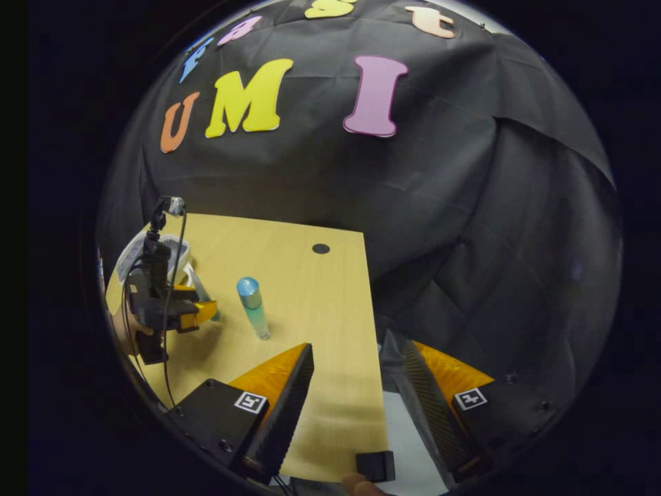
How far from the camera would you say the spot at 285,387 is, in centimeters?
That's 9.0 centimeters.
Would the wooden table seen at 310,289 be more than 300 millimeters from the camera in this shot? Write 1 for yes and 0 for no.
1
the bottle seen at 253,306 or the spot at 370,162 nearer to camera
The bottle seen at 253,306 is in front.
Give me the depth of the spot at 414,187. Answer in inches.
Roughly 28.4 inches.
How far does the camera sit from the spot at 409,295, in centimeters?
104.0 centimeters.
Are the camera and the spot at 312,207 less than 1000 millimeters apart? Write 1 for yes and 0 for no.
1
